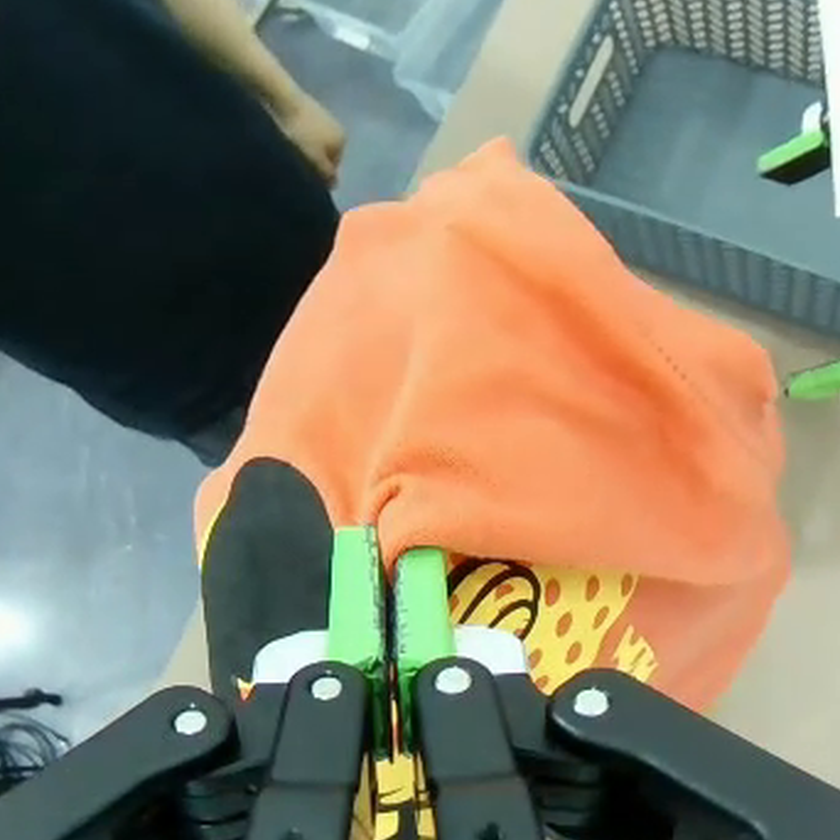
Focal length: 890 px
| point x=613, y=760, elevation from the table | 56 cm |
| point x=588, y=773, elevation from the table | 56 cm |
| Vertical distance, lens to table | 66 cm |
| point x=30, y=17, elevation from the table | 35 cm |
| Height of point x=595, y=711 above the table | 56 cm |
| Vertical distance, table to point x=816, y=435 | 0 cm |
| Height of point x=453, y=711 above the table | 56 cm |
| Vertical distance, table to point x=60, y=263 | 22 cm |
